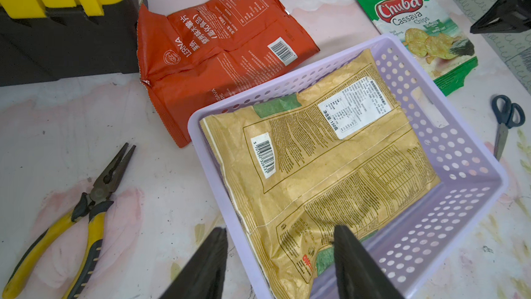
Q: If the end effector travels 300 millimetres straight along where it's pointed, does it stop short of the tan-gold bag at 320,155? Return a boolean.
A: false
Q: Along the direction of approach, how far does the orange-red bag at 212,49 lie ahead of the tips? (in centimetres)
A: 27.6
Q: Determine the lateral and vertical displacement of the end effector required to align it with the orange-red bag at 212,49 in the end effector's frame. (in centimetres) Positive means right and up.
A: [-10.6, 2.9]
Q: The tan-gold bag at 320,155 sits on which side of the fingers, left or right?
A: right
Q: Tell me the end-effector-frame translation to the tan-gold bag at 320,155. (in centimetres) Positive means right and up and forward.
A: [5.3, -7.7, 16.3]
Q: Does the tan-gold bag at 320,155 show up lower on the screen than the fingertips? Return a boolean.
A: false
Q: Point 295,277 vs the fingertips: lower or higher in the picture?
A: lower
